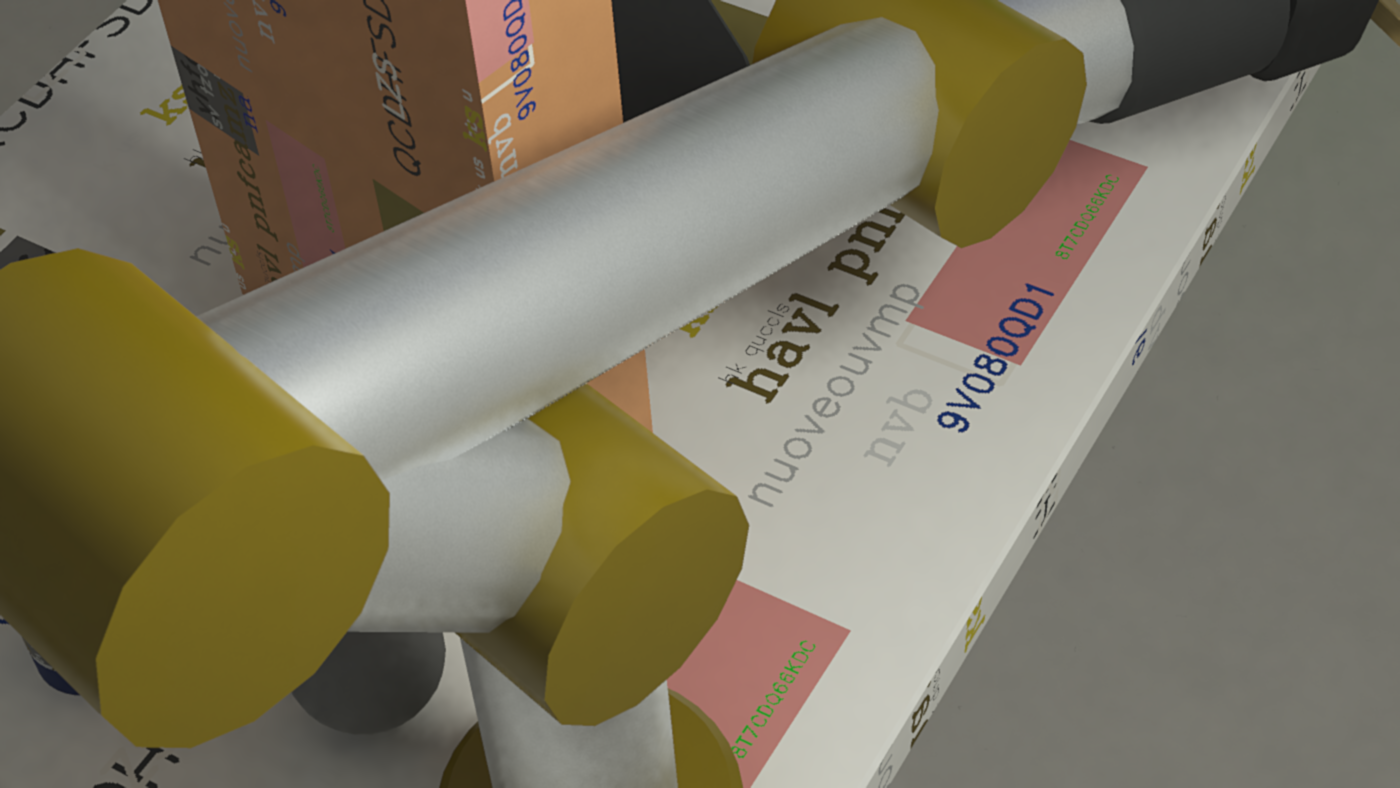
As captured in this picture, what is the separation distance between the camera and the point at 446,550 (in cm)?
56.7

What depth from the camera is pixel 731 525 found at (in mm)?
641

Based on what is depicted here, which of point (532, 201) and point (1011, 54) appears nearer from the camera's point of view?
point (532, 201)

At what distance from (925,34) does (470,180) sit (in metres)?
0.155

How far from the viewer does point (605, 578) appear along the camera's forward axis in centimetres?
60.5

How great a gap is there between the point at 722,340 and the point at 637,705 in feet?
0.909

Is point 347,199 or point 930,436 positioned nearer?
point 347,199

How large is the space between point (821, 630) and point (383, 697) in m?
0.162

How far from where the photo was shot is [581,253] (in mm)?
600

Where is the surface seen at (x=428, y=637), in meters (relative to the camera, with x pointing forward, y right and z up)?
(0.801, -0.094, -0.084)

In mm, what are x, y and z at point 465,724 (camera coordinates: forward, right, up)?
(826, -83, -118)

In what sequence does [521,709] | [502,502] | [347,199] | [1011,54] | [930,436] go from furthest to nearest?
[930,436]
[347,199]
[1011,54]
[521,709]
[502,502]

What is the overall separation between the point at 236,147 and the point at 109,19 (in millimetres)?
282

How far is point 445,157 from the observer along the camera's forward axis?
0.731 meters

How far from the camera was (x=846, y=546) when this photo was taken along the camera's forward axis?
86.9 centimetres

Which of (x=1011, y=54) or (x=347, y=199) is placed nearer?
(x=1011, y=54)

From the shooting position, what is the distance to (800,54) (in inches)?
28.44

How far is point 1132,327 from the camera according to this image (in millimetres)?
933

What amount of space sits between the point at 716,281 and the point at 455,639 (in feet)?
0.824

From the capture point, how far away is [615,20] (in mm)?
1054

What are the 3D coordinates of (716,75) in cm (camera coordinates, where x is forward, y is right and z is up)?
(102.7, 0.7, 14.1)

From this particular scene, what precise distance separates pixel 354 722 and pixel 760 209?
252mm

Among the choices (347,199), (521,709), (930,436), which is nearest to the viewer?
(521,709)
